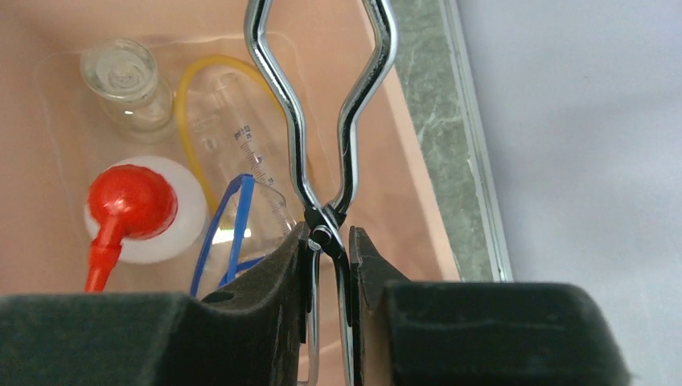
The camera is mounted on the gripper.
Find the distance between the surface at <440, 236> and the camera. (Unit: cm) around 19.5 cm
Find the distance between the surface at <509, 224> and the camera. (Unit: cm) around 42.1 cm
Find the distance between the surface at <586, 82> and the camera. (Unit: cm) around 31.9 cm
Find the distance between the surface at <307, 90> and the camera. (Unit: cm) around 29.2 cm
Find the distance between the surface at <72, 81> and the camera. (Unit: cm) around 24.6 cm
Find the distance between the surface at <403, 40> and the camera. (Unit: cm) around 38.0 cm
